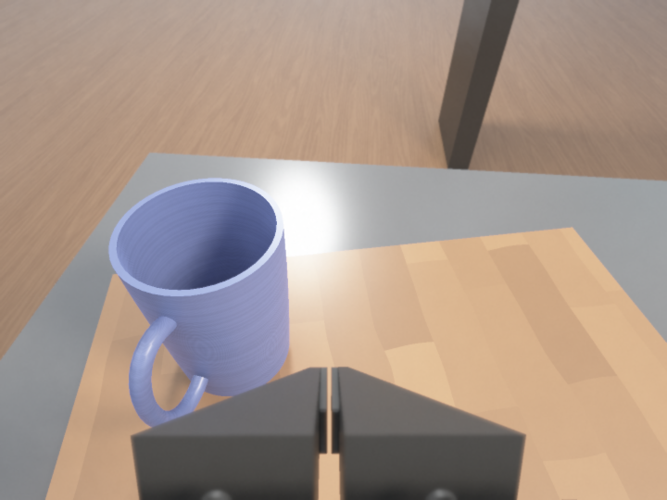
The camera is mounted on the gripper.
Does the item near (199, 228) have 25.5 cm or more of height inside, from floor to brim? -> Nope
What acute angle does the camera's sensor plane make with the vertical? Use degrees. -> 46
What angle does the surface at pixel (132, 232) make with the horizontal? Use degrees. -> 89
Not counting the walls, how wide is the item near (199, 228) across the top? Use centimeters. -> 8.5
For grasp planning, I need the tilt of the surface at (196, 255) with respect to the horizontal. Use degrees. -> 87
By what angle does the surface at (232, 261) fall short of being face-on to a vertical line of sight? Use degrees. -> 87
